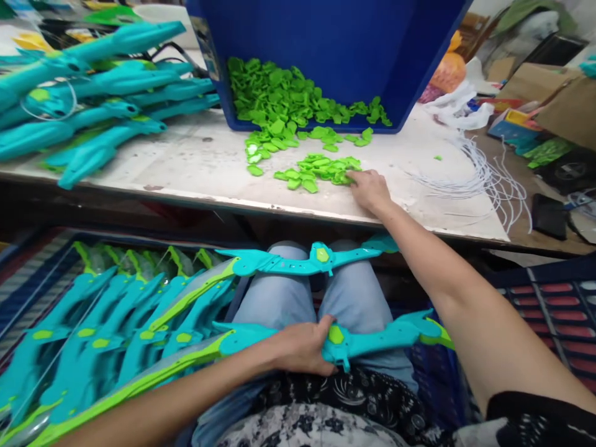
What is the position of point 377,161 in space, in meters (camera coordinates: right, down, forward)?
(0.205, -0.208, 0.481)

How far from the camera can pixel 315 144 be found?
1.654 feet

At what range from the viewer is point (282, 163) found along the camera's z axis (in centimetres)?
45.5

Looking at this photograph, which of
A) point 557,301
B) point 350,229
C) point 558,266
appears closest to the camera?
point 557,301

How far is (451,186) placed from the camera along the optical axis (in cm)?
43.1

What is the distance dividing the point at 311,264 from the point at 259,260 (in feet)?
0.35

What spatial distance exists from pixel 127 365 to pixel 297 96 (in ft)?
3.27

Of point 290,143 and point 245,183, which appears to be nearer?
point 245,183

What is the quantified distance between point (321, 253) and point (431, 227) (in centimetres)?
24.2

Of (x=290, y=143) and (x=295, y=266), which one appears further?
(x=290, y=143)

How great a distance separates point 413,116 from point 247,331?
0.90 metres

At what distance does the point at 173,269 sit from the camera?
30.28 inches

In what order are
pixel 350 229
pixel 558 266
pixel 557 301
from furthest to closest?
pixel 350 229, pixel 558 266, pixel 557 301

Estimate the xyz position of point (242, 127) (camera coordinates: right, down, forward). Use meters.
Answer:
(-0.130, -0.309, 0.512)

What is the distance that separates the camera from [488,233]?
1.178 feet

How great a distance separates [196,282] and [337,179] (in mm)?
393

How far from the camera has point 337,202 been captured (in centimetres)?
39.8

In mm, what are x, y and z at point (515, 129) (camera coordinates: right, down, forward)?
(691, -397, 528)

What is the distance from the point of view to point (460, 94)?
578mm

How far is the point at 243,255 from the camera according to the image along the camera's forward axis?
0.44 meters

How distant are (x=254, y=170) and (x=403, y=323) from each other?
50.0 cm

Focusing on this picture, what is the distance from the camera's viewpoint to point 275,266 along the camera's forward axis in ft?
1.34

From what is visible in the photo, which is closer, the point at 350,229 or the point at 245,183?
the point at 245,183
